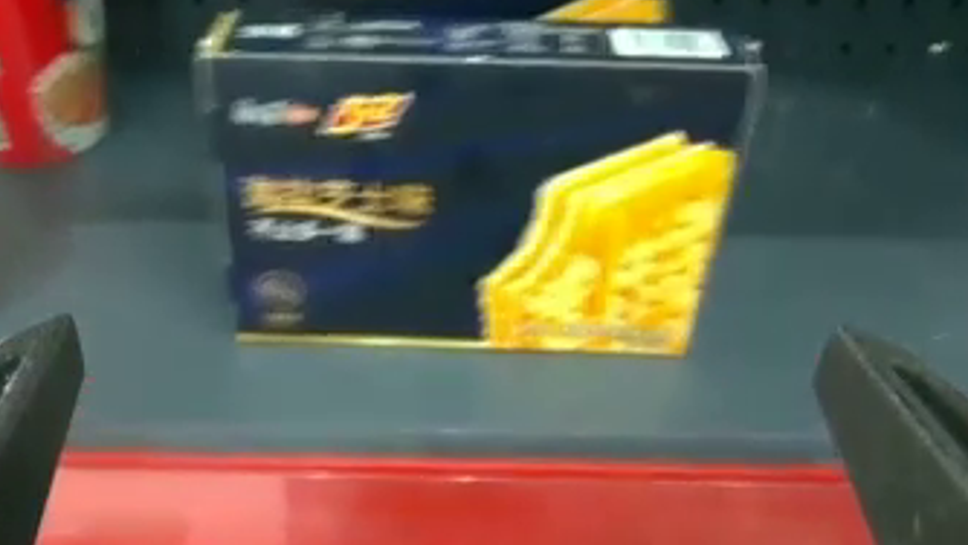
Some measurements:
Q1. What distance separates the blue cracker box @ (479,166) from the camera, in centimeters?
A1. 26.4 cm

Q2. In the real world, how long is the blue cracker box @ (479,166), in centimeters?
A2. 14.5 cm

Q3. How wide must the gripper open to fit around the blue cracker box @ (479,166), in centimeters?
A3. 9.4 cm

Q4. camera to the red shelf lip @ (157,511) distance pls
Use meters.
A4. 0.275 m

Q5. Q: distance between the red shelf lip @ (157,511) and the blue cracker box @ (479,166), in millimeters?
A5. 135 mm

